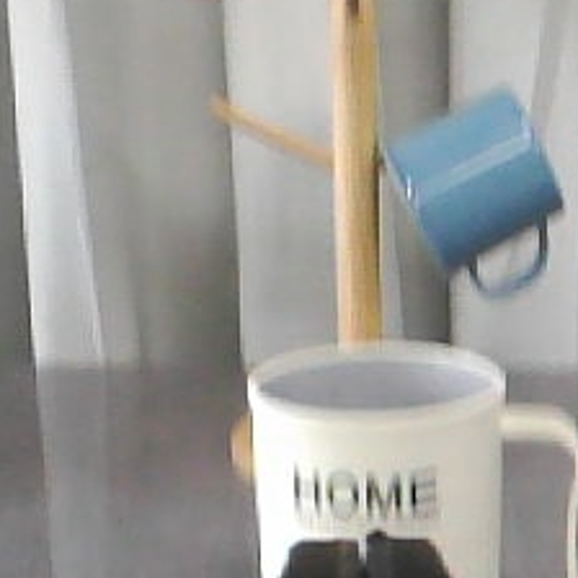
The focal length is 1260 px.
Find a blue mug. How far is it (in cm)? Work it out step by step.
Location: (473, 174)
Edges: (422, 231), (549, 168)
Span in the image = √((549 - 422)² + (231 - 168)²) = 142 px
True span ≈ 6.6 cm
Depth = focal length · true span / span in the image = 1260 · 6.6 / 142 = 58.6 cm
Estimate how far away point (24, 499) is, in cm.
57.1
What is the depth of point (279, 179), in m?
0.77
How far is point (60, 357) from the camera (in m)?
0.80
